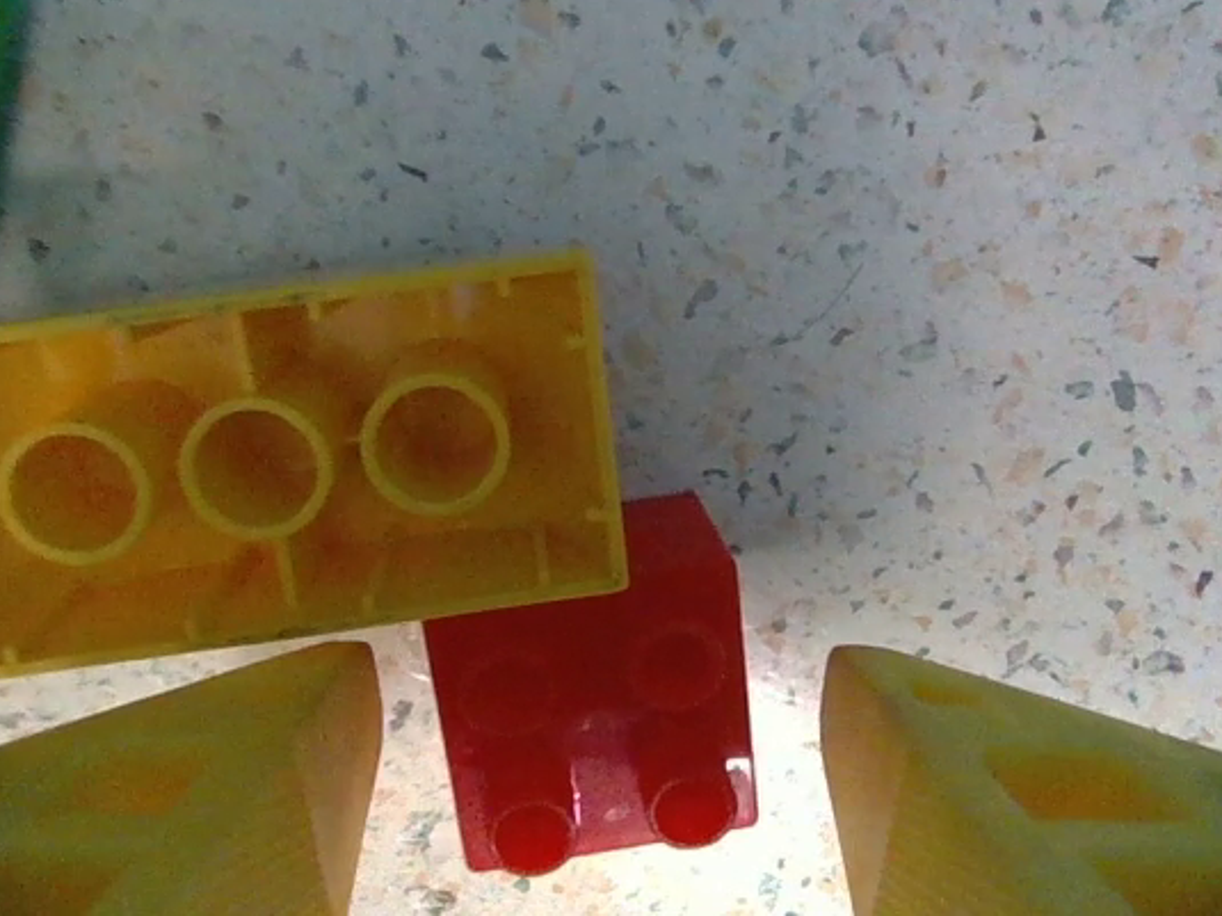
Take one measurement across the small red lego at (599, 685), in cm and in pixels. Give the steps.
True span ≈ 3.1 cm
Edges: (439, 713), (743, 660)
Apparent span = √((743 − 439)² + (713 − 660)²) = 309 px
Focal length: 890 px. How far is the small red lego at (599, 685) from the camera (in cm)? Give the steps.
Distance = focal length × true span ÷ apparent span = 890 × 3.1 ÷ 309 = 8.9 cm
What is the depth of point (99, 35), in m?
0.090
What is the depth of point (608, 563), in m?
0.082
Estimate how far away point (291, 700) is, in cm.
7.6
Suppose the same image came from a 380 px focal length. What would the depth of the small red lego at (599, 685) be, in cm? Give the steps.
Distance = focal length × true span ÷ apparent span = 380 × 3.1 ÷ 309 = 3.8 cm
